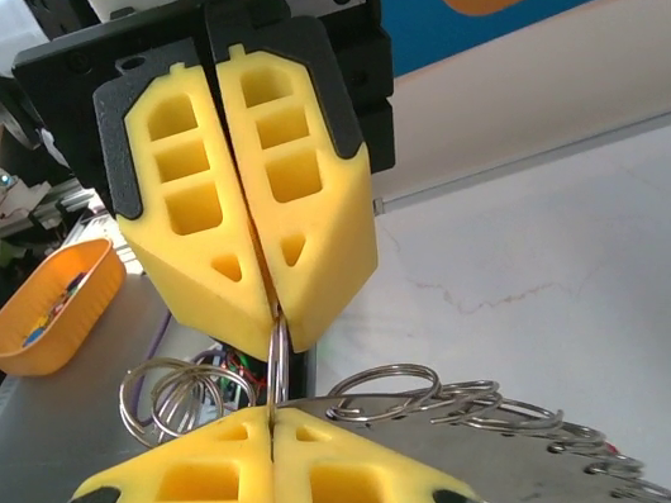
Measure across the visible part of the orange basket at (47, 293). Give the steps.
True size ≈ 23.1 cm
Edge pixels: (4, 370), (112, 246)
Size in pixels = √((112 − 4)² + (370 − 246)²) = 164 px
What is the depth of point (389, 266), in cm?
57.0
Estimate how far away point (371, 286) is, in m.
0.558
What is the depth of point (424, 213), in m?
0.618
